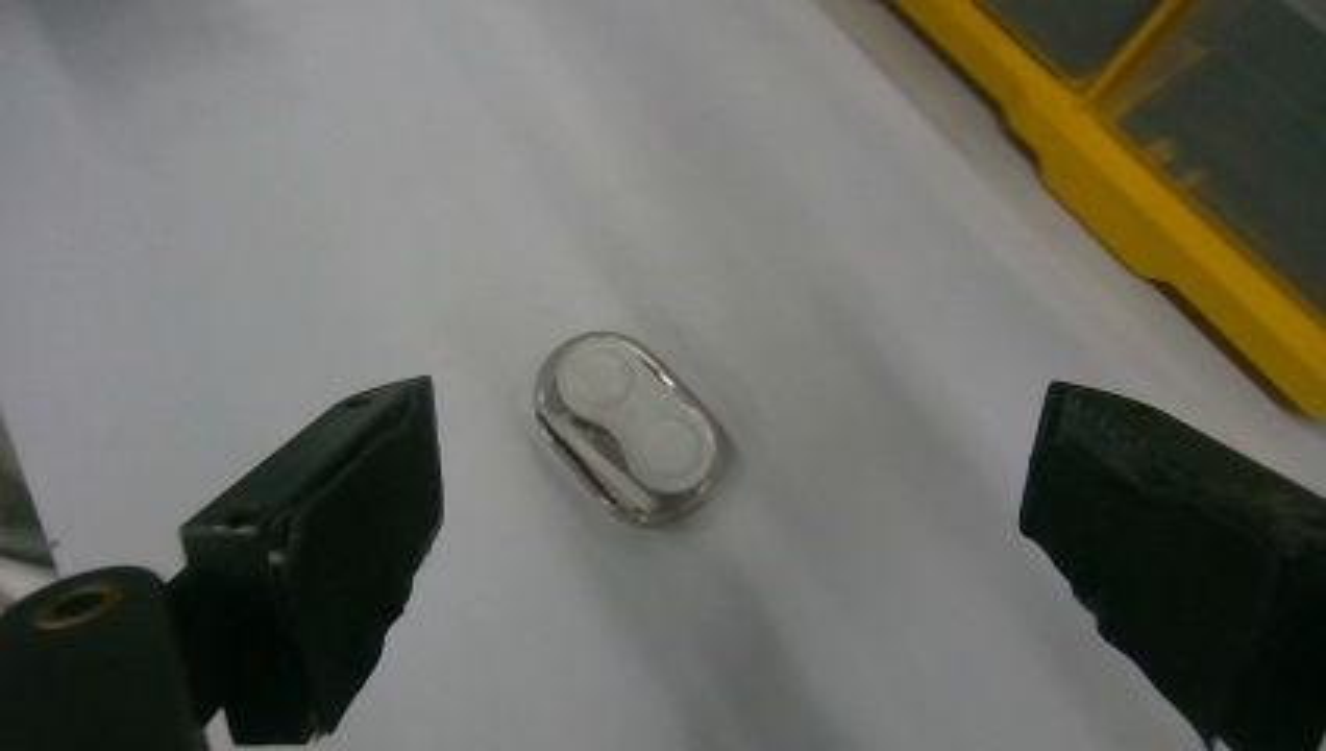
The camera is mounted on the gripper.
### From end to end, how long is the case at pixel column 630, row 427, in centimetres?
around 6.3 centimetres

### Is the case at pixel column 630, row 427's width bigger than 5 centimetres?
no

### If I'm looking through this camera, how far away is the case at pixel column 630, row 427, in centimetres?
around 20.4 centimetres

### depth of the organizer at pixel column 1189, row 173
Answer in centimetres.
around 22.5 centimetres

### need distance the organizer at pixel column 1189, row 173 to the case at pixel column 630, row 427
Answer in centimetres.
around 20.4 centimetres

